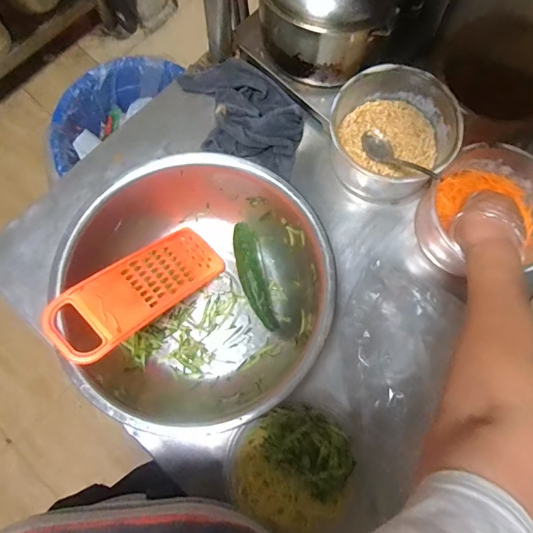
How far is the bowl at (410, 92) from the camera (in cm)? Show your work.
Edge pixels: (393, 64), (393, 203)
Actual span ≈ 20.1 cm
Span in the image = 203 - 64 = 139 px
Focal length ≈ 420 px
Distance from the camera = focal length * actual span / span in the image = 420 * 20.1 / 139 = 60.7 cm
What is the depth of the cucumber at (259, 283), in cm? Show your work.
Edge pixels: (239, 222), (268, 330)
Actual span ≈ 15.6 cm
Span in the image = sqrt((268 - 239)^2 + (330 - 222)^2) = 112 px
Distance from the camera = focal length * actual span / span in the image = 420 * 15.6 / 112 = 58.5 cm
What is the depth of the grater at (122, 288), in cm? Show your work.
Edge pixels: (53, 346), (204, 240)
Actual span ≈ 23.8 cm
Span in the image = sqrt((204 - 53)^2 + (346 - 240)^2) = 184 px
Distance from the camera = focal length * actual span / span in the image = 420 * 23.8 / 184 = 54.3 cm
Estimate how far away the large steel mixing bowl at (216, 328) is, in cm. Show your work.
Edge pixels: (49, 292), (335, 292)
Actual span ≈ 37.8 cm
Span in the image = 335 - 49 = 286 px
Distance from the camera = focal length * actual span / span in the image = 420 * 37.8 / 286 = 55.5 cm
